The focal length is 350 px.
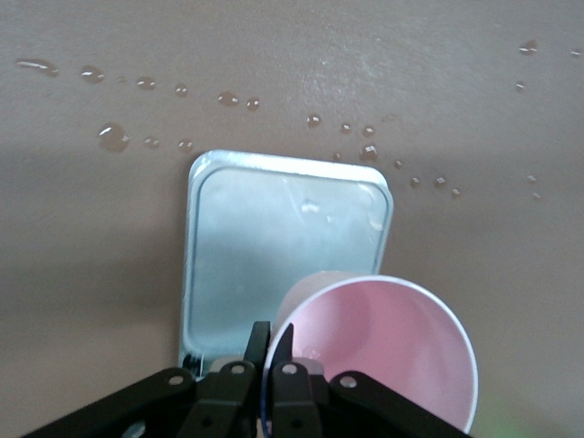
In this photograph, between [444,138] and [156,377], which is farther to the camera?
[444,138]

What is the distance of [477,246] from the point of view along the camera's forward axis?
319mm

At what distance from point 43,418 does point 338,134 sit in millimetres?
329

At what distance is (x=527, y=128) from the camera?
0.967ft

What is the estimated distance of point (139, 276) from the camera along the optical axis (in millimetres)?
268

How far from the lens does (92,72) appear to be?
0.736 ft

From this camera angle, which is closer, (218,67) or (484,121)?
(218,67)

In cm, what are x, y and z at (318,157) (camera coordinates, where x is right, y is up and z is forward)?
(1.7, 5.0, 26.8)

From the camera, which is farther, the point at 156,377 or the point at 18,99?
the point at 18,99

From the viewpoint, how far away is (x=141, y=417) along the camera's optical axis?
0.315 feet

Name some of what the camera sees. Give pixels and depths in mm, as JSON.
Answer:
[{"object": "single grey scale", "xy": [274, 247], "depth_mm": 240}]

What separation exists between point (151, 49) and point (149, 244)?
0.134 meters

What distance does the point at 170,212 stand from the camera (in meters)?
0.259

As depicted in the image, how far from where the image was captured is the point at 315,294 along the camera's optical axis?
13.7cm

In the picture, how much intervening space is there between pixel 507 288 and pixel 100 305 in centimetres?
36.2

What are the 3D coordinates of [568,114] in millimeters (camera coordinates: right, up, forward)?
(232, 92, 298)

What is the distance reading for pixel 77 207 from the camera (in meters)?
0.246

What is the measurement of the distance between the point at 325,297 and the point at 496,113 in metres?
0.213
